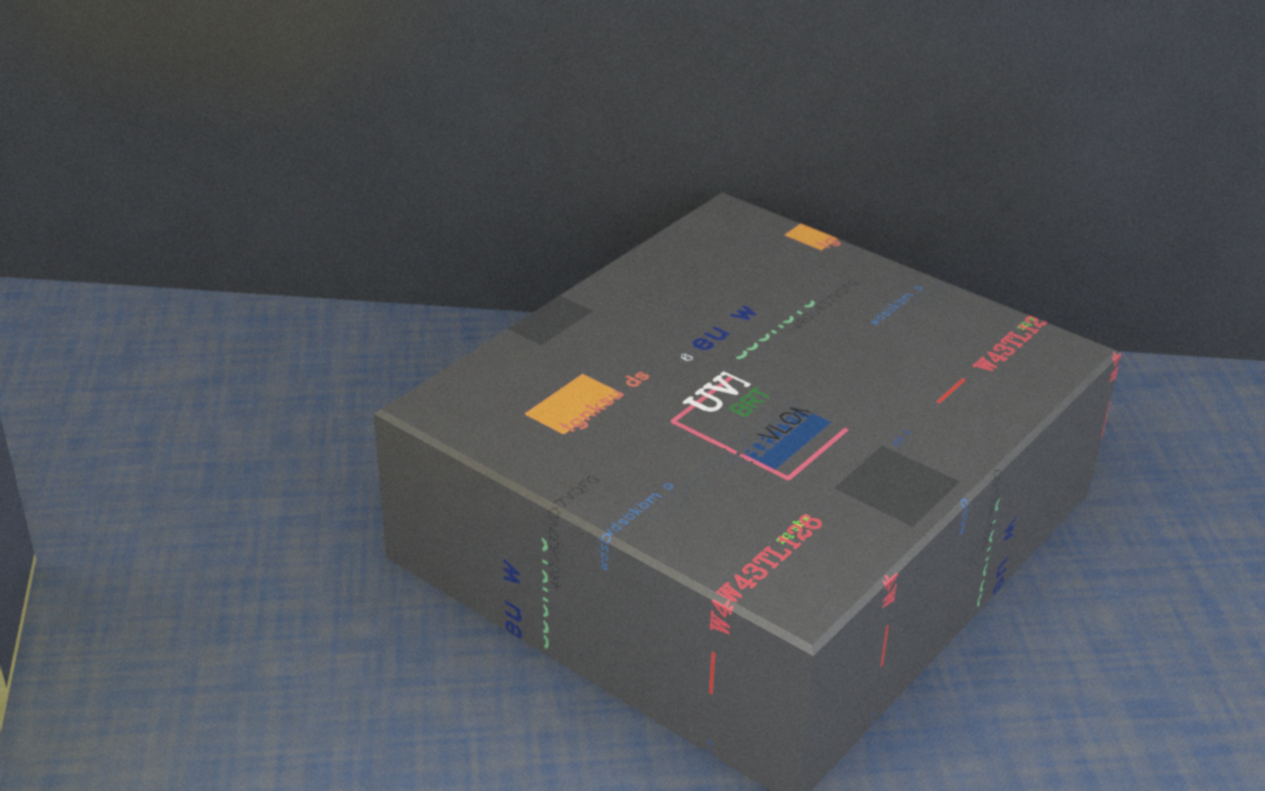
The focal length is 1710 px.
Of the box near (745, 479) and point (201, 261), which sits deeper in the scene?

Point (201, 261).

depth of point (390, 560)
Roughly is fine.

0.27 m.

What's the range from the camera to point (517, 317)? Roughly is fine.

0.32 m.

